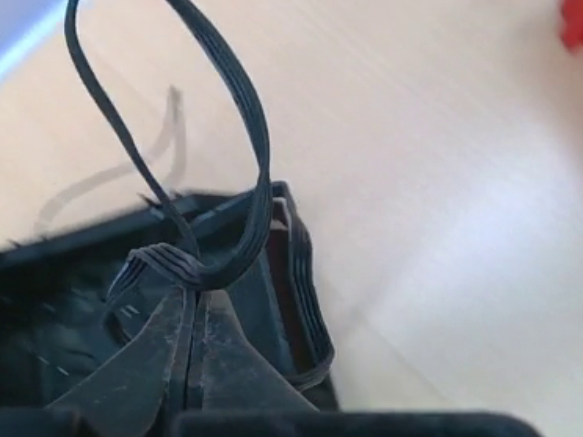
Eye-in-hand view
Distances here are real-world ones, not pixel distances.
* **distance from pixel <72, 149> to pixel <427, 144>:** 224 mm
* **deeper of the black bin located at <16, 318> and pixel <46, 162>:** pixel <46, 162>
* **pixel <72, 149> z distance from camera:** 395 mm
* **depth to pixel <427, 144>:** 368 mm
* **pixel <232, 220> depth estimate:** 307 mm
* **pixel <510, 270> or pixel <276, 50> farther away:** pixel <276, 50>
